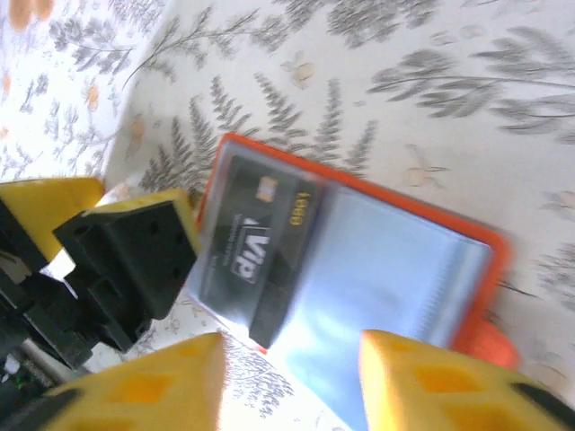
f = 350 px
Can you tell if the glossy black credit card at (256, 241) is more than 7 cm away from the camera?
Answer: yes
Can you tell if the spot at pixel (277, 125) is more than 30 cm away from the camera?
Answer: no
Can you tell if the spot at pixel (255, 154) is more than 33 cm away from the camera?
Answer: no
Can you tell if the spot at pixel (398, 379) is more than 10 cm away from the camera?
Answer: no
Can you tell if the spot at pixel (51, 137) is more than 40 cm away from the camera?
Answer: no
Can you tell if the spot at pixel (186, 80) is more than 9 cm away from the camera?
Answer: yes
